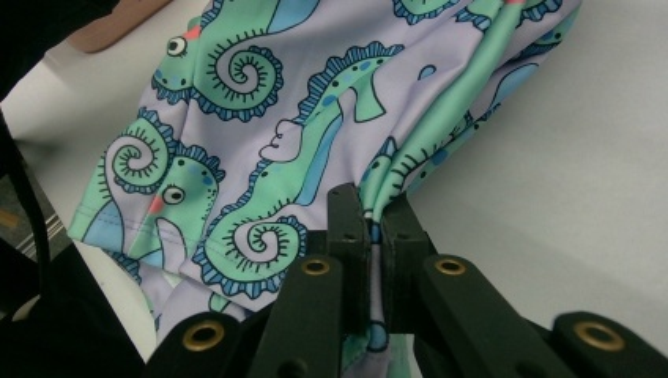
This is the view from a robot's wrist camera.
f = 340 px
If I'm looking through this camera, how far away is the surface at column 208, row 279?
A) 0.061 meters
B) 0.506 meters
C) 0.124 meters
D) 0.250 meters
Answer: C)
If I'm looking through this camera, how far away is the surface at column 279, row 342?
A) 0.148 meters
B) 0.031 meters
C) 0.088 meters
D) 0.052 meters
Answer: D)
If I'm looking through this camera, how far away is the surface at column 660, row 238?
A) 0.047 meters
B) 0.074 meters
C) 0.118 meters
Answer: C)
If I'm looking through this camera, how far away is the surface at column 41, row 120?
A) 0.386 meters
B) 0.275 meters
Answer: B)
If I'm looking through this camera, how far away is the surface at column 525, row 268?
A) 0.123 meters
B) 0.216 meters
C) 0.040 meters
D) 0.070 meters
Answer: A)
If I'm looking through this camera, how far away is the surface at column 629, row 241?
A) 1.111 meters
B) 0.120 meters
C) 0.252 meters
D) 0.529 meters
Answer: B)
